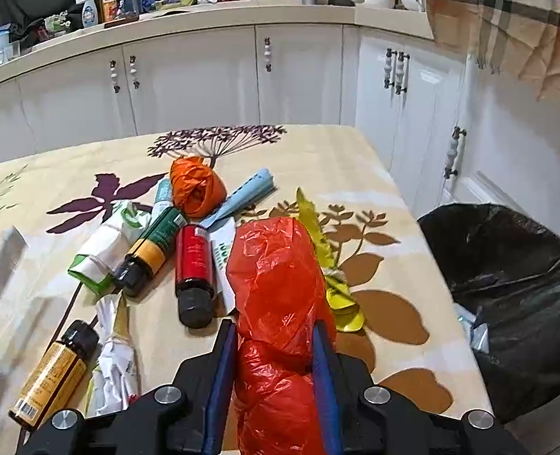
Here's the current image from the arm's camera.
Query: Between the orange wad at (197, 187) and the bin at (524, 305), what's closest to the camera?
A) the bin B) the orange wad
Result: B
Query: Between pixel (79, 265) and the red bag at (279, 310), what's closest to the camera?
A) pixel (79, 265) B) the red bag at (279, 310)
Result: B
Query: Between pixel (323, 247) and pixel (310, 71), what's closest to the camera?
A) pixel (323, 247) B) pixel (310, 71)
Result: A
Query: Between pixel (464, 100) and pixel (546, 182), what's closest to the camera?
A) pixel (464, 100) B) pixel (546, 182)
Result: B
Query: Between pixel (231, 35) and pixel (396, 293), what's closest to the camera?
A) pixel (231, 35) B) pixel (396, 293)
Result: B
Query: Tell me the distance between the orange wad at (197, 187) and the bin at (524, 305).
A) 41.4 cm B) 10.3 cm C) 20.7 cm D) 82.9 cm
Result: A
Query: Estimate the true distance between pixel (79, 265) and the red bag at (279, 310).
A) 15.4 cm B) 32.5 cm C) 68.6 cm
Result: A
